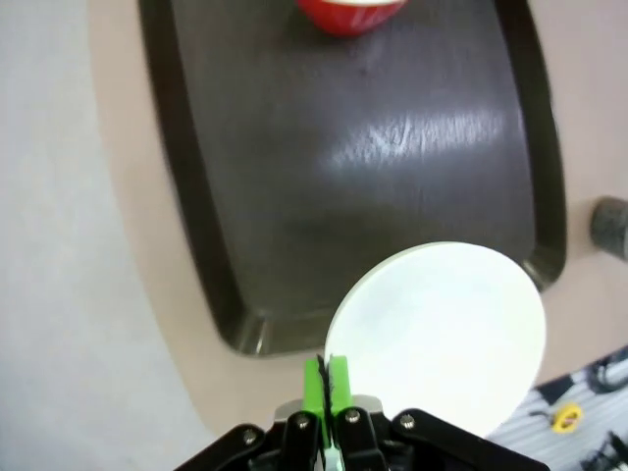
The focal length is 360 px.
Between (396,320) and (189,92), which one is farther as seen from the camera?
(189,92)

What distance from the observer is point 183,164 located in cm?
23.7

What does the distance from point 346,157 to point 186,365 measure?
0.22 m

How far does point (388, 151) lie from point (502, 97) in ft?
0.36

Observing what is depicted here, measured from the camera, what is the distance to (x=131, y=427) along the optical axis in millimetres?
343

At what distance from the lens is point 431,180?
250mm

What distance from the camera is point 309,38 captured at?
0.706ft

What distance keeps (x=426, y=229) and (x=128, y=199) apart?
0.758 ft

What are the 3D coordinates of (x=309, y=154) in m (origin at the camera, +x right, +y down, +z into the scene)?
(0.002, -0.061, 0.238)

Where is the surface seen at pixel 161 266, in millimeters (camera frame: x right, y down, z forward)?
(-116, 18, 268)

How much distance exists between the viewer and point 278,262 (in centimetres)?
26.0

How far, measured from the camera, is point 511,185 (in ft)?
0.84

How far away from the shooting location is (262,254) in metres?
0.26

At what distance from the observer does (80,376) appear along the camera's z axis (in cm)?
31.2

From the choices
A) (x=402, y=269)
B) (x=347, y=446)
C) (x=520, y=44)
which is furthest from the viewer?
(x=520, y=44)

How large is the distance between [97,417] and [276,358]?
0.26 meters

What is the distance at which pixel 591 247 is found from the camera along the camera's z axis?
287mm

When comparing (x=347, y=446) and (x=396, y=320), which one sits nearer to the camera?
(x=347, y=446)

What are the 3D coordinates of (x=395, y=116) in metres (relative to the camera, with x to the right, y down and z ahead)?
(0.063, -0.089, 0.235)

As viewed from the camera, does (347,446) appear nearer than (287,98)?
Yes

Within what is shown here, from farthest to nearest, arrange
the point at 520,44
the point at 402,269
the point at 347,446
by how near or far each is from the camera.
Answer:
the point at 520,44 > the point at 402,269 > the point at 347,446

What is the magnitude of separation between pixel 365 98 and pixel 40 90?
266 mm

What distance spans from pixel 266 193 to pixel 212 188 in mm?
39
